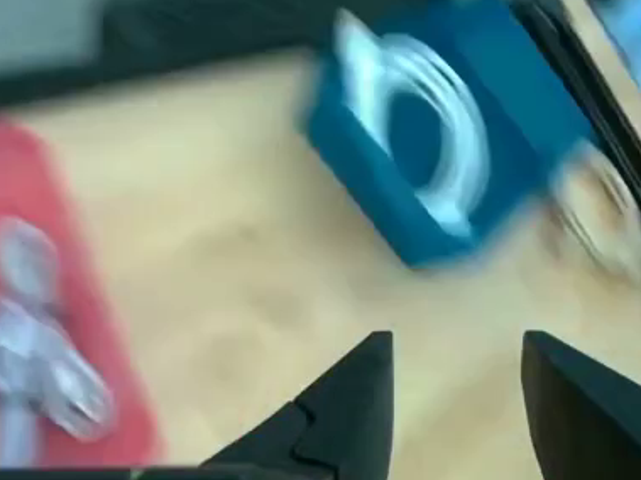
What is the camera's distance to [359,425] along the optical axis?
0.225 ft

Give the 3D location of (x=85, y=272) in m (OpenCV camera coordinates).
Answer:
(-0.137, 0.020, 0.347)

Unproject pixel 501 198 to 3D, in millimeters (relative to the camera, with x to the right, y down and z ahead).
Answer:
(167, -38, 489)

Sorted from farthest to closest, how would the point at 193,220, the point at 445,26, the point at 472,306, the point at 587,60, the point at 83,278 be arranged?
the point at 587,60 → the point at 445,26 → the point at 472,306 → the point at 193,220 → the point at 83,278

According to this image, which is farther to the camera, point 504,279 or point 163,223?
point 504,279

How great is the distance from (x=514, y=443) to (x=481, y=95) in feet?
1.141

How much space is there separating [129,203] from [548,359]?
32.9cm

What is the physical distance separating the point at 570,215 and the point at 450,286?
0.199 m

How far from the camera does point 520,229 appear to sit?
519mm

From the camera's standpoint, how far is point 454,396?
1.378 ft

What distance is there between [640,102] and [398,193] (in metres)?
0.491

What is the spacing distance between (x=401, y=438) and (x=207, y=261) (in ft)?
0.611

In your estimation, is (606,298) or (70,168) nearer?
(70,168)

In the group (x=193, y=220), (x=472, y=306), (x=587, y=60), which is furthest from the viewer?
(x=587, y=60)

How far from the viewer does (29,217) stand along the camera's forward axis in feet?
1.135

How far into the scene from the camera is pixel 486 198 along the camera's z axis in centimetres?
49.9

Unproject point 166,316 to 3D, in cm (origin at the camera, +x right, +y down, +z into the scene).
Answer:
(-9.3, 4.8, 35.6)

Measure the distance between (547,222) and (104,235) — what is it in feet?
1.338

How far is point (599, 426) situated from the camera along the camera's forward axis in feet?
0.218

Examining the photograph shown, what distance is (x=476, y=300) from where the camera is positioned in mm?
463

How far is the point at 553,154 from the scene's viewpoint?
51.5 centimetres

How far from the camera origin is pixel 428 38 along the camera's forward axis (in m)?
0.524
